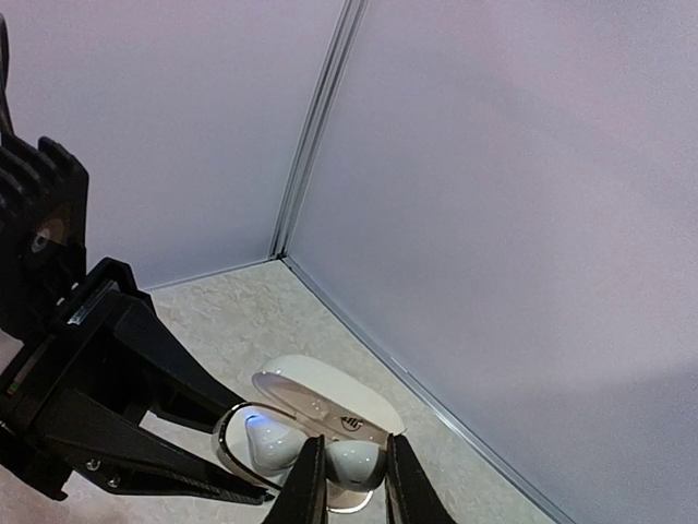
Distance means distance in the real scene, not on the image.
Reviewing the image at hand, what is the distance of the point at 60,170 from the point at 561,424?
64.1 centimetres

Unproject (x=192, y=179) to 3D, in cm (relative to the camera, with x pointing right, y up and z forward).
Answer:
(-28.3, 14.5, 61.7)

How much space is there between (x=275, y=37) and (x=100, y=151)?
1.123 feet

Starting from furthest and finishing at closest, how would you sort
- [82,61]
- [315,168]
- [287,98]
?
1. [315,168]
2. [287,98]
3. [82,61]

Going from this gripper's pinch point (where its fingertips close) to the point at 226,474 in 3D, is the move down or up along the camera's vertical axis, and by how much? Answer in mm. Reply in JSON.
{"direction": "down", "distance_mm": 18}

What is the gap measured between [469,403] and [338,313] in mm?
314

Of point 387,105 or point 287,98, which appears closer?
point 387,105

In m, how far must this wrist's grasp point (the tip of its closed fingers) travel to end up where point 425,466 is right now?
0.51

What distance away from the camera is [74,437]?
0.09m

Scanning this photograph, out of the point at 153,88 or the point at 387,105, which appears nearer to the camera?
the point at 153,88

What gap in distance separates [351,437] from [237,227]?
71.4 centimetres

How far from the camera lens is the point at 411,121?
58.4 cm

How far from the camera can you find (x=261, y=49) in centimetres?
54.9

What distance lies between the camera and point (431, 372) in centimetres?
64.9

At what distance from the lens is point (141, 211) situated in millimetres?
575

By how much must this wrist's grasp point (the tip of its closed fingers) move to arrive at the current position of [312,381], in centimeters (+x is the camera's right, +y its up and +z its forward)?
(-1.3, 1.7, 1.4)

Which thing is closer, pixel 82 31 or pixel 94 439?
pixel 94 439

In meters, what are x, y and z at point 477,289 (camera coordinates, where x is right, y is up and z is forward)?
(0.198, -0.046, 0.560)

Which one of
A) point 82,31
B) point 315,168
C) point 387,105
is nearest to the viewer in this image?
point 82,31

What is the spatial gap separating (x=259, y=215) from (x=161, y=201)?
234mm

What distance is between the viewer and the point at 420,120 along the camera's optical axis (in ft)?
1.88

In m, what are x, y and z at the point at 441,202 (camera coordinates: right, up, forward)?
(0.144, 0.093, 0.578)

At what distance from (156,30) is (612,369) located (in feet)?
2.64

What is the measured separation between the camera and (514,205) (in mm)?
494

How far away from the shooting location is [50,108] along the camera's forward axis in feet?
1.20

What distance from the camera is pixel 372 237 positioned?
0.69 metres

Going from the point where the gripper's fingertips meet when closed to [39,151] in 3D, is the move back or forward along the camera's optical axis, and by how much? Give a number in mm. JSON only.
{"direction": "back", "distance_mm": 30}
